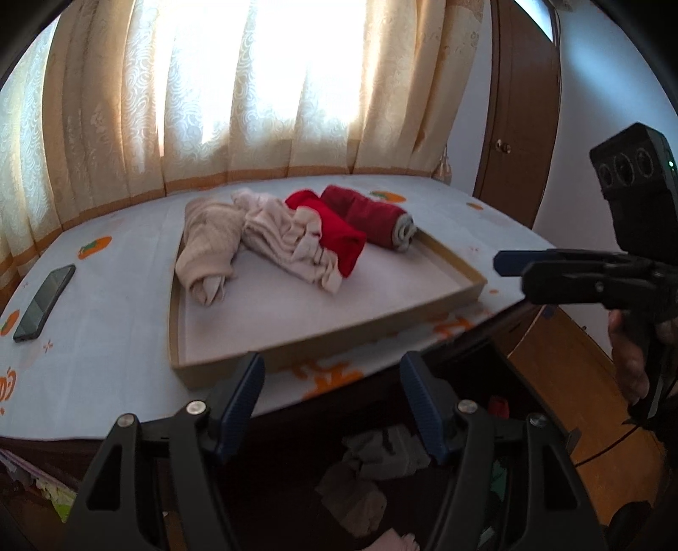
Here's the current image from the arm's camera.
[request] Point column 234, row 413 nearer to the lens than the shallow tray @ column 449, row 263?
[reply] Yes.
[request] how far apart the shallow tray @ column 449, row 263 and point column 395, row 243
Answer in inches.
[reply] 2.9in.
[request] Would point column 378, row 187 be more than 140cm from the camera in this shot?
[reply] No.
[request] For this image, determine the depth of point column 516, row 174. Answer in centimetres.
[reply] 98.8cm.
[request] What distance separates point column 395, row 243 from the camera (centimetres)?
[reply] 31.7cm.
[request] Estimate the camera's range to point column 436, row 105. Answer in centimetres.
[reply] 59.1cm.
